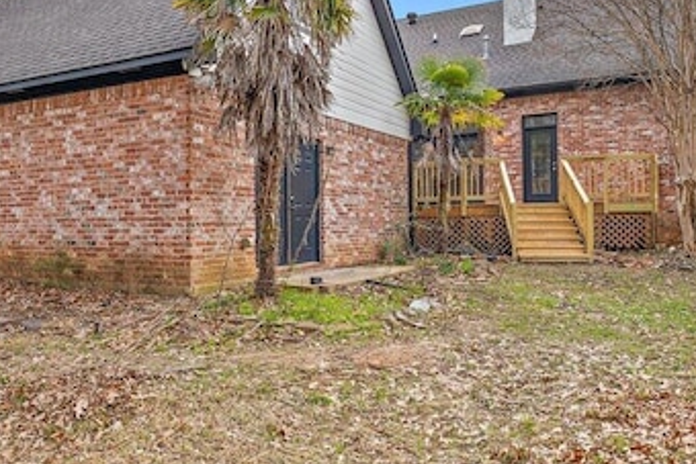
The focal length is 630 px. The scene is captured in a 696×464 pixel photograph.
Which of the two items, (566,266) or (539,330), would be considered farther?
(566,266)

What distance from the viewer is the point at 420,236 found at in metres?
14.1

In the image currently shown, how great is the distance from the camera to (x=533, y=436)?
13.6 feet

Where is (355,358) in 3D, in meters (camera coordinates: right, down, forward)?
(0.06, 1.15, 5.72)

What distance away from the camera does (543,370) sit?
217 inches

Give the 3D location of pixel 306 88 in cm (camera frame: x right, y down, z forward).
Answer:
(-48, -163, 711)

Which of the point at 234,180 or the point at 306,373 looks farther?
the point at 234,180

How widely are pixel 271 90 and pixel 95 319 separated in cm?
336

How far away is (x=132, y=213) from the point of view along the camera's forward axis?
8.56 meters

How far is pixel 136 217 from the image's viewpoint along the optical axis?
8.54 m

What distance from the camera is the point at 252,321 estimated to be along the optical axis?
22.1 feet

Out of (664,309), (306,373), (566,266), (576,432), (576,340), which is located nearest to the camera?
(576,432)

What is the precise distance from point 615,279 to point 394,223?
4.74 metres

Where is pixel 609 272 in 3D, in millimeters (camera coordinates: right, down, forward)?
(4294, 669, 10455)

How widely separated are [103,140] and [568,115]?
1059cm

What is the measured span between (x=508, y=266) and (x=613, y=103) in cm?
543

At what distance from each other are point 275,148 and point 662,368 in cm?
437

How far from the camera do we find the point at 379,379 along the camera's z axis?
519cm

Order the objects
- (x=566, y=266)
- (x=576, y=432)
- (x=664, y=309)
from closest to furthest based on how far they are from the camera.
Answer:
(x=576, y=432) → (x=664, y=309) → (x=566, y=266)

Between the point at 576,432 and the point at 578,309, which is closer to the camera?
the point at 576,432

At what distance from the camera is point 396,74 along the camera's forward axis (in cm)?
1348

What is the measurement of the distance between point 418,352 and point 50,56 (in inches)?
298

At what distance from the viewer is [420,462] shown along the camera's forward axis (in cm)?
376
